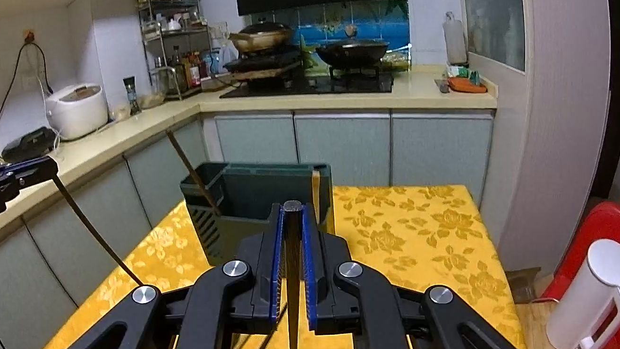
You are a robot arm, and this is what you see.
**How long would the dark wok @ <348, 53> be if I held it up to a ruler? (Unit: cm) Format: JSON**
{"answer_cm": 27.5}

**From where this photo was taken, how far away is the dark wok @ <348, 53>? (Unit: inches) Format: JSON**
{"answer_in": 42.0}

